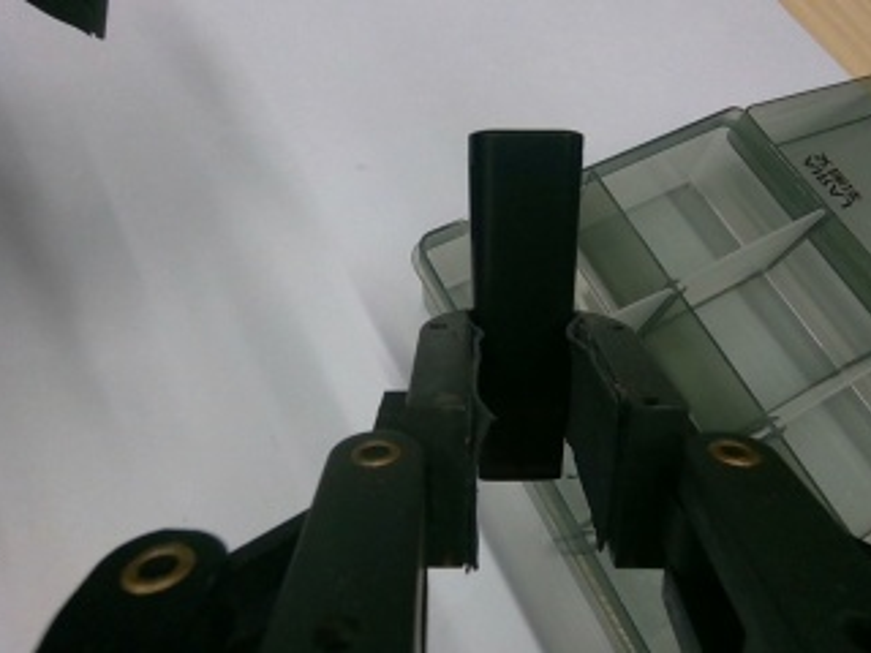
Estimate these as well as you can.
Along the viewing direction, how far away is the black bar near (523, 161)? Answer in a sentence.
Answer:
The black bar near (523, 161) lies at roughly 8.4 cm from the camera.
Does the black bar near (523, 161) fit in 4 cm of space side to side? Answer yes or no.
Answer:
yes
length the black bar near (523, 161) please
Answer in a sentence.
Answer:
The physical length of the black bar near (523, 161) comes to roughly 5.5 cm.
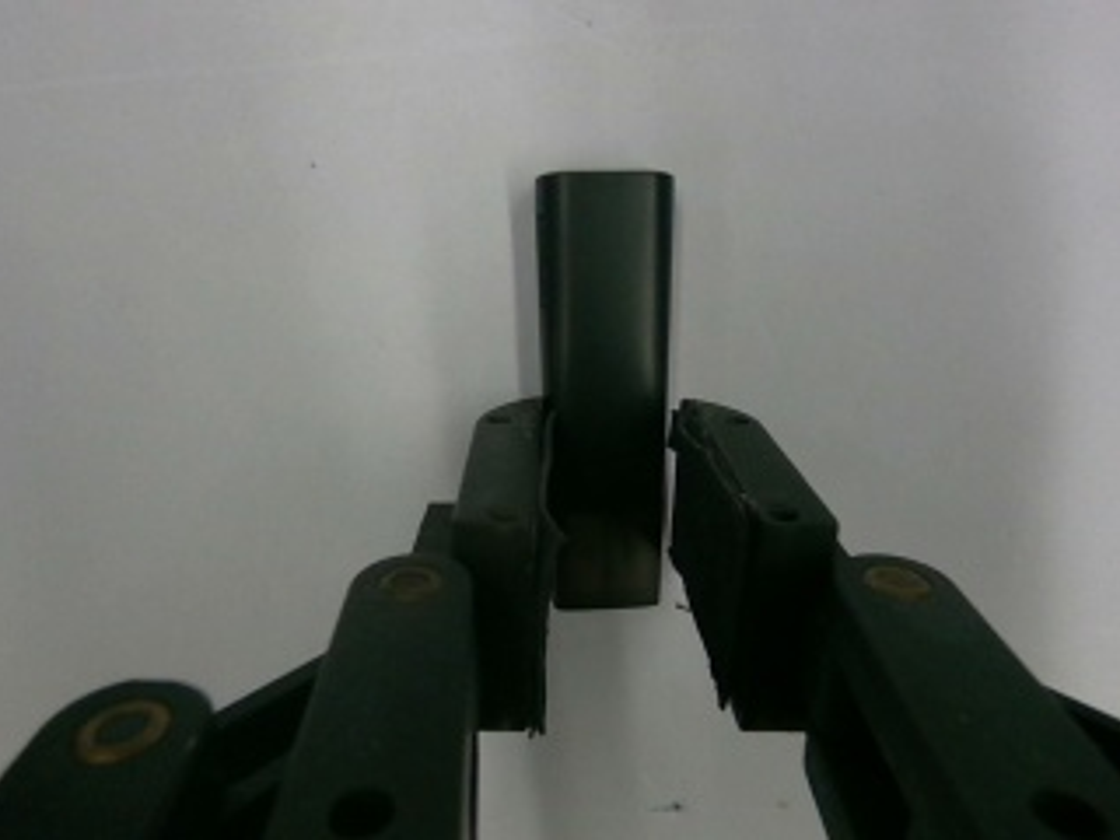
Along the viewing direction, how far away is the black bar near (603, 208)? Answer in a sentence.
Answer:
The black bar near (603, 208) lies at roughly 8.5 cm from the camera.
